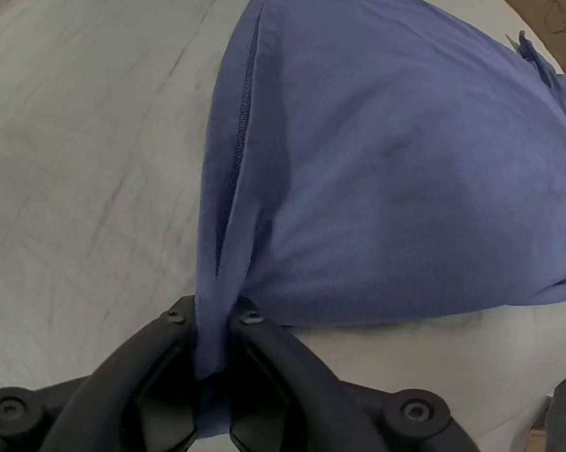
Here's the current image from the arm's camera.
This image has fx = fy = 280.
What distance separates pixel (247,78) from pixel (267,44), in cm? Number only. 4.3
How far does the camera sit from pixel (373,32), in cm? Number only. 20.5
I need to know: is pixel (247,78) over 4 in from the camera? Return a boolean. True
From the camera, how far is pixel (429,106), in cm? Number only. 18.5
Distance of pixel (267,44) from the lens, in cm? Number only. 16.9
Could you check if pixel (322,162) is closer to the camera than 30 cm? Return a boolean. True
